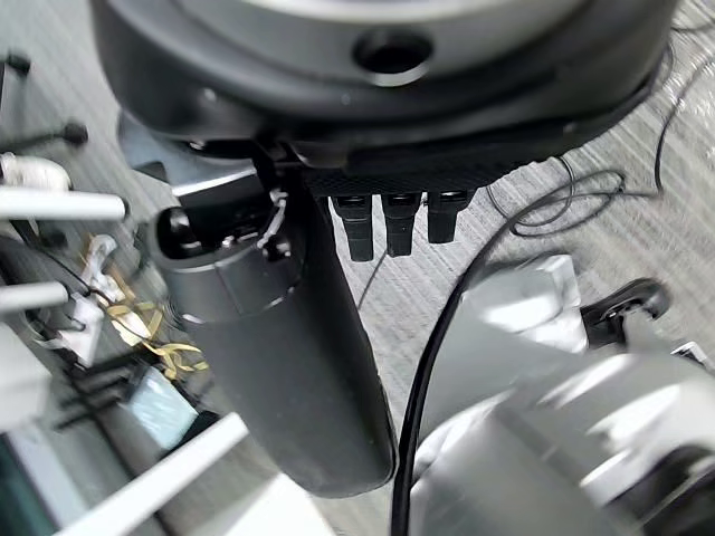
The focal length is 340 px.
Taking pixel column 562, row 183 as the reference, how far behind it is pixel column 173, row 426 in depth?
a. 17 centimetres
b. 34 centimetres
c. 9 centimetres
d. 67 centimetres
b
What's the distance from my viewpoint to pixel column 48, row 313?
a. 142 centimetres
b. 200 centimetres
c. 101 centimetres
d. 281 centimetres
c
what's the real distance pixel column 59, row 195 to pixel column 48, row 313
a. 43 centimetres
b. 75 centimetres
a
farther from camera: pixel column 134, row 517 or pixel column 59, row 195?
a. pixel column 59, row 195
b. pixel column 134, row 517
a
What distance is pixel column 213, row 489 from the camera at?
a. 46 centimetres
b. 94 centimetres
b
